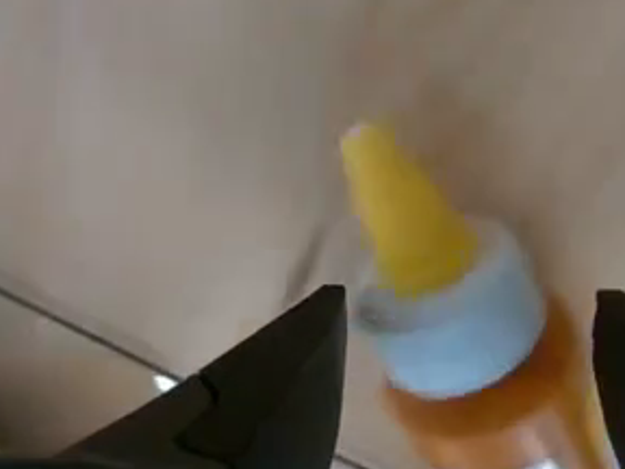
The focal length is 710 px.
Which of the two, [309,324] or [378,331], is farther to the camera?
[378,331]

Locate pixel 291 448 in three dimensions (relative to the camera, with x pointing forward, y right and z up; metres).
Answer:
(0.076, -0.002, -0.022)

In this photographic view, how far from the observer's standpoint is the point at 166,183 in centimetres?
13.2

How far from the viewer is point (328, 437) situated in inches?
3.71

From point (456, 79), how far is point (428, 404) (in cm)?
5.3

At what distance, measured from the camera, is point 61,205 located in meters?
0.14

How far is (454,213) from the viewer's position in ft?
0.37

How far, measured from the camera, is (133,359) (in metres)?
0.16

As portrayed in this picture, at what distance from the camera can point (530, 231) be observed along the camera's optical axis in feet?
0.40

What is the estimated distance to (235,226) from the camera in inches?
5.30

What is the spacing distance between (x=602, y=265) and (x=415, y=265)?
38 millimetres

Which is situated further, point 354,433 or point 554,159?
point 354,433

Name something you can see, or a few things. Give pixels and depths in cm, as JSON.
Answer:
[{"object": "orange squeeze bottle", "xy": [504, 428], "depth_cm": 11.0}]

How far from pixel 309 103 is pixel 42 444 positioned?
4.72 inches

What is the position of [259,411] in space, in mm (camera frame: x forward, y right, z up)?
(69, -5, -17)

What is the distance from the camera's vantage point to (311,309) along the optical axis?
0.10 meters

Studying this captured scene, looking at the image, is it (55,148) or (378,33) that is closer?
(378,33)

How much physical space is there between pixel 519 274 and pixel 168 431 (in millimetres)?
66
